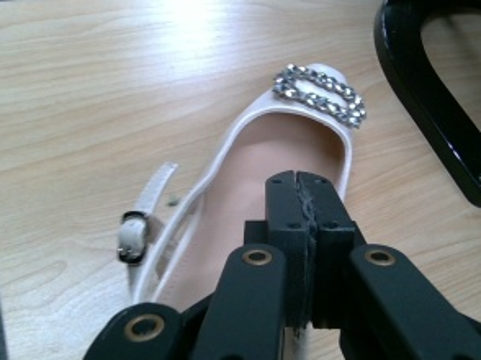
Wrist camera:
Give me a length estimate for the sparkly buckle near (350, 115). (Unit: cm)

Probably 5.7 cm.

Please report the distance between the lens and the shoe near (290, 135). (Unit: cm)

Roughly 22.5 cm from the viewpoint.

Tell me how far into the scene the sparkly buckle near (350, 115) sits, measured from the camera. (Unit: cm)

20.8 cm or so.

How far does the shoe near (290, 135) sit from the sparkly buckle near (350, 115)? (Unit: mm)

Around 39 mm.

